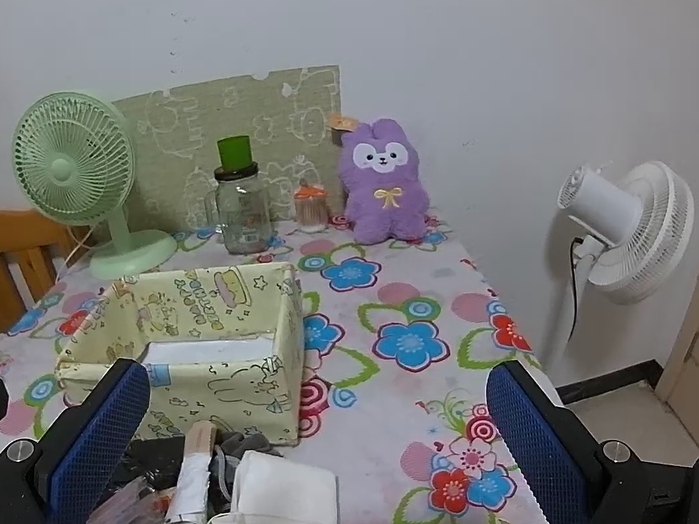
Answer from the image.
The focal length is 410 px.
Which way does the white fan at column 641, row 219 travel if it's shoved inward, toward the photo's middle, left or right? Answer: Left
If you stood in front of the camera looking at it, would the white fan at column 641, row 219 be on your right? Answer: No
